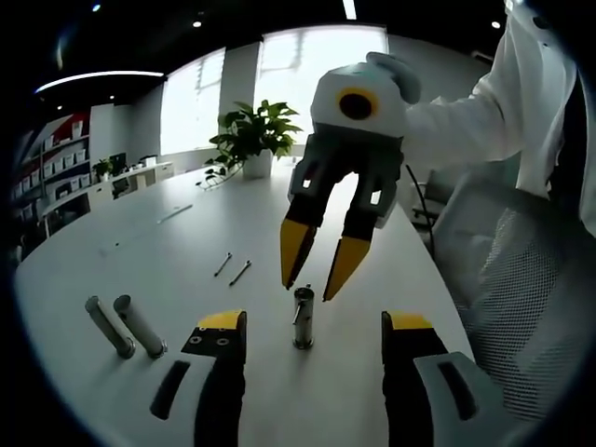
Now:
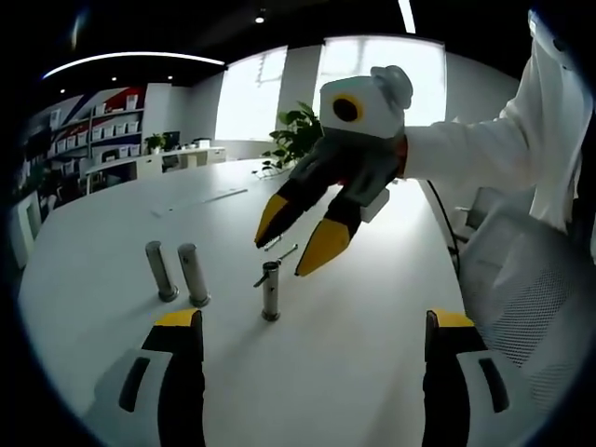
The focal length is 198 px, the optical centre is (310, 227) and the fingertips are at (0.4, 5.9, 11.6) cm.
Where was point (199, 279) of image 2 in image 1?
[148, 331]
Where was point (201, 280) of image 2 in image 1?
[150, 331]
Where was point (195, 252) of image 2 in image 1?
[131, 304]
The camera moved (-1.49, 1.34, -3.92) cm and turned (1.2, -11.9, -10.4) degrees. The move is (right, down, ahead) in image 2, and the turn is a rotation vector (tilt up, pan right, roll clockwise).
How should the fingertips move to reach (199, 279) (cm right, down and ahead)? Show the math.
Same point in image 1: (148, 331)
Lens distortion: too large to triangulate
Estimated depth ≈ 16.7 cm
Right of the camera ≈ -10.8 cm
Down from the camera ≈ 5.1 cm
From the fingertips = (right, down, depth) − fingertips = (-10.8, 5.1, 16.7) − (0.4, 5.9, 11.6) = (-11.2, -0.8, 5.1) cm
Is that point where the fingertips would close? no
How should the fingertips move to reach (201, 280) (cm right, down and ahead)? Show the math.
Same point in image 1: (150, 331)
Lens distortion: too large to triangulate
Estimated depth ≈ 17.0 cm
Right of the camera ≈ -10.8 cm
Down from the camera ≈ 5.3 cm
From the fingertips = (right, down, depth) − fingertips = (-10.8, 5.3, 17.0) − (0.4, 5.9, 11.6) = (-11.2, -0.6, 5.4) cm
Is that point where the fingertips would close? no
